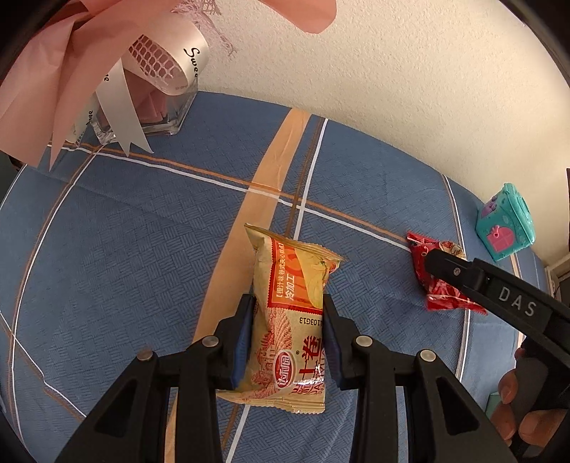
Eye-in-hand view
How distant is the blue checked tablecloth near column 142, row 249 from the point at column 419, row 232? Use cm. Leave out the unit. 23.8
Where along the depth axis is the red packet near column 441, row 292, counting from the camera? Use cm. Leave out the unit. 12.1
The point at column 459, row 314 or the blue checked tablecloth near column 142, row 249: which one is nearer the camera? blue checked tablecloth near column 142, row 249
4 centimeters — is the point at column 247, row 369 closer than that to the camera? no
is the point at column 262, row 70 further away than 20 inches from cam no
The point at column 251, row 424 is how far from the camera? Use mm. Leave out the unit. 100
